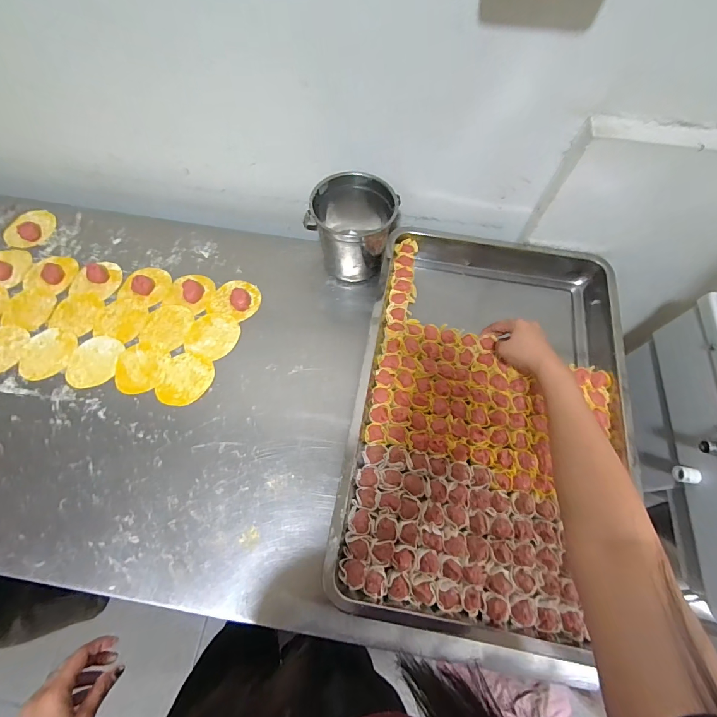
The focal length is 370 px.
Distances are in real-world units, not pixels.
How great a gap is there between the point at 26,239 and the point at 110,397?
36.7 cm

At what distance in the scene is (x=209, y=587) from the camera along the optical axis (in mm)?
468

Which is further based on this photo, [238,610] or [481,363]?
[481,363]

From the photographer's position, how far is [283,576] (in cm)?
47.1

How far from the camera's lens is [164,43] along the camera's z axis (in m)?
0.607

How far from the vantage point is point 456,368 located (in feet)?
1.870

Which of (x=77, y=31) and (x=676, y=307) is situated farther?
(x=676, y=307)

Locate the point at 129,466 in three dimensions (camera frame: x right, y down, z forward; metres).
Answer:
(-0.324, 0.152, 0.524)

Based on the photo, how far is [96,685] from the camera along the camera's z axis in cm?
40.3

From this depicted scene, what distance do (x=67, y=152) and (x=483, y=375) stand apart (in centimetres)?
84.0

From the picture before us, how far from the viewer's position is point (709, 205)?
0.529m

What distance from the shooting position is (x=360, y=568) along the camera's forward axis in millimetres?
452

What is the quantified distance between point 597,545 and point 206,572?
444 mm

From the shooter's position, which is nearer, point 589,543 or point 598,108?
point 589,543

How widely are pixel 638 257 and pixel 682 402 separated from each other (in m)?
0.249

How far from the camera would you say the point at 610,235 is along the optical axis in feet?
1.983

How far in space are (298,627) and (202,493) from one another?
0.210 m

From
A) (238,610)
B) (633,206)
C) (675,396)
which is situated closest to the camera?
(238,610)

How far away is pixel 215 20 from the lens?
0.608 m

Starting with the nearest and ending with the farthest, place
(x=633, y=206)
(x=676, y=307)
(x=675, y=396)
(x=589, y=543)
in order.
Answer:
(x=589, y=543), (x=633, y=206), (x=675, y=396), (x=676, y=307)

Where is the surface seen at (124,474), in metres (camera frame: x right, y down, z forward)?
(-0.328, 0.162, 0.520)

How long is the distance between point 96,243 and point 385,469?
661mm

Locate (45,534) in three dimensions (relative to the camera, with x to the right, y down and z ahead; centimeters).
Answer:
(-41.1, 23.2, 48.6)
